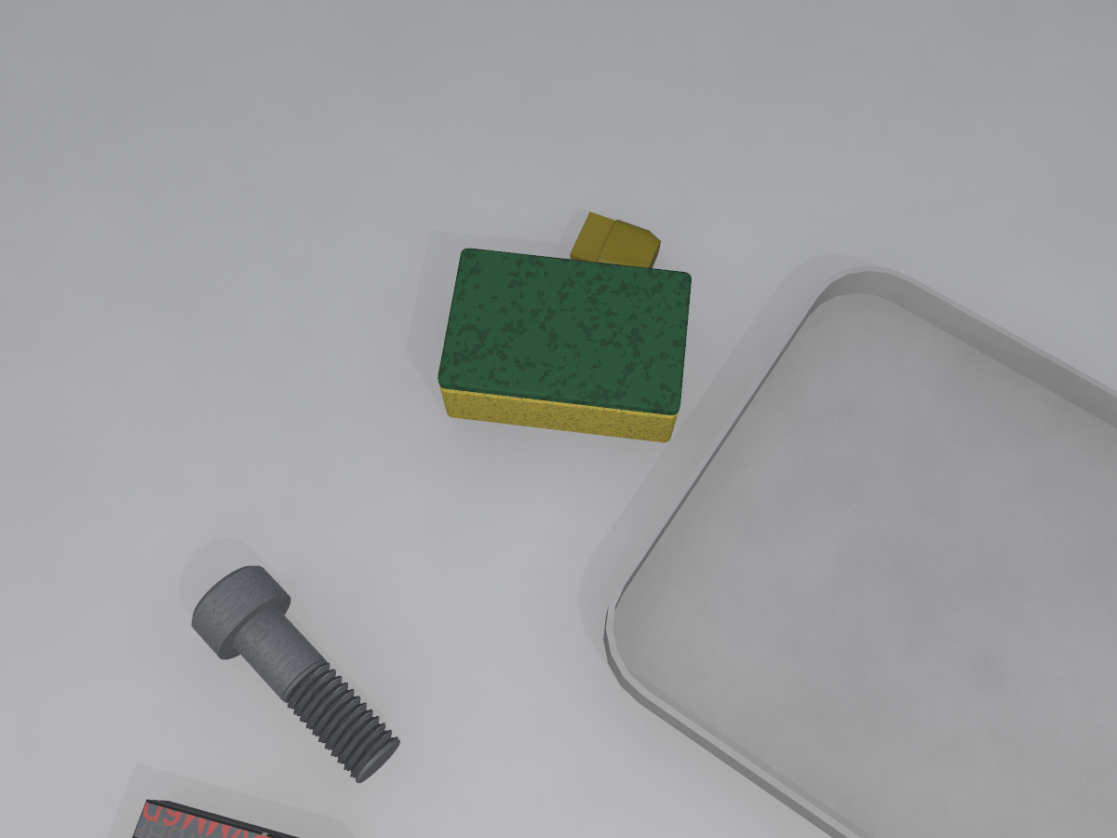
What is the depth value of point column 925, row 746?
Roughly 35.6 cm
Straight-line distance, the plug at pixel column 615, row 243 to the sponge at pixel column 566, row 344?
Roughly 6.2 cm
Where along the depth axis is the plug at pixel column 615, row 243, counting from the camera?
Roughly 41.6 cm
